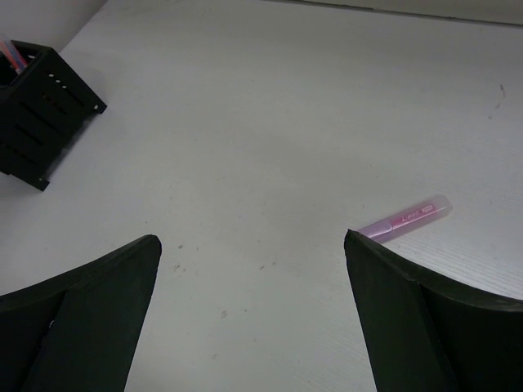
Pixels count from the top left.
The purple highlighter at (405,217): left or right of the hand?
right
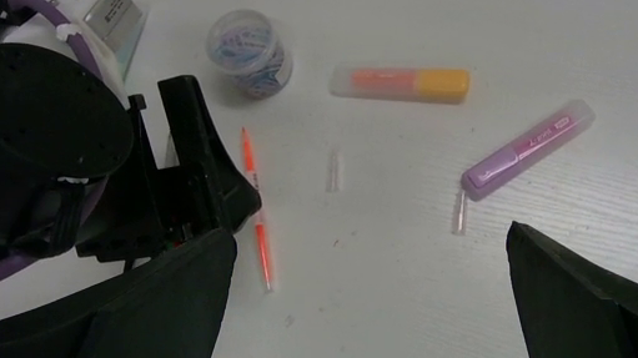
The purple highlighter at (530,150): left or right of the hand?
right
